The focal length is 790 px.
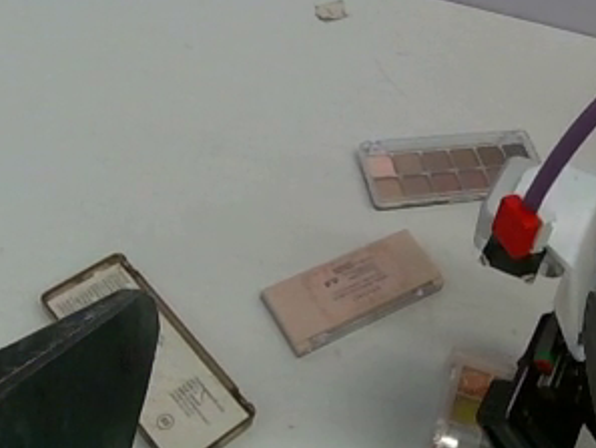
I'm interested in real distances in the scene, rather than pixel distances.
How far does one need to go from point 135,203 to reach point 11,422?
16.22 inches

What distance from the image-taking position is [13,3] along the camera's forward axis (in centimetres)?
60.6

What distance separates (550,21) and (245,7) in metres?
0.263

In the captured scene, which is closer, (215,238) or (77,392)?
(77,392)

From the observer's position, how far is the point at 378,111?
579 millimetres

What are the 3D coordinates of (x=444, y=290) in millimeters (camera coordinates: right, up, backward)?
(93, -42, -491)

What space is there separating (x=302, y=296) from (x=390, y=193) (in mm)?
106

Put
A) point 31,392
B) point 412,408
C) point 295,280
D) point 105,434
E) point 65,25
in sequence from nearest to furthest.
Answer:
point 31,392 < point 105,434 < point 412,408 < point 295,280 < point 65,25

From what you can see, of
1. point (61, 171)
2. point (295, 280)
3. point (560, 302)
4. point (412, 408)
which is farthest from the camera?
point (61, 171)

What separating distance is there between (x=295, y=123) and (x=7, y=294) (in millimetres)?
220

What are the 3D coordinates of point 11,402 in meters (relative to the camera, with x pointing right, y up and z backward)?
(-0.035, -0.022, -0.102)

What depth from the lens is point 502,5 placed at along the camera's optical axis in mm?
664

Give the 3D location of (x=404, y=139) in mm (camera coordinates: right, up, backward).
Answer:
(77, 60, -560)

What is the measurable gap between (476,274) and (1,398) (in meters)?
0.430

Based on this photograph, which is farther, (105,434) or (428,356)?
(428,356)

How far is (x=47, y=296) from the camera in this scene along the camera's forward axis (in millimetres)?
452

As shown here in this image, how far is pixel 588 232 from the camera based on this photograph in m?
0.312

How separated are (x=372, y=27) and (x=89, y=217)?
11.01 inches

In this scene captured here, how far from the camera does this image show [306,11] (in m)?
0.639

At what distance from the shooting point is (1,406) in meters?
0.099

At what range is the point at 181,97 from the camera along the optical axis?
0.566 m

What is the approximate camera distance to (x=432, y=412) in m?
0.441

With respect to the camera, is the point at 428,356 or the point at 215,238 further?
the point at 215,238
